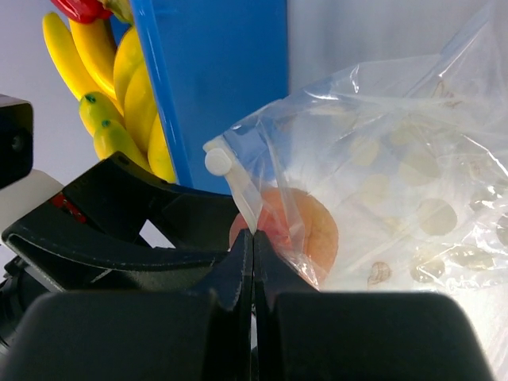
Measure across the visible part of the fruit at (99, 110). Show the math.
Real size: about 2.8 cm
Edge pixels: (81, 118), (114, 105)
Size in pixels = sqrt((114 - 81)^2 + (118 - 105)^2) = 35 px
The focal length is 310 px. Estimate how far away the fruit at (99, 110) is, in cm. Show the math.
Depth = focal length * real size / size in pixels = 310 * 2.8 / 35 = 24.8 cm
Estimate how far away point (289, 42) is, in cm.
25.8
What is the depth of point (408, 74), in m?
0.186
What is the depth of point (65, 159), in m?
0.506
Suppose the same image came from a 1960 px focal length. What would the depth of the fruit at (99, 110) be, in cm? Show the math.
Depth = focal length * real size / size in pixels = 1960 * 2.8 / 35 = 156.8 cm
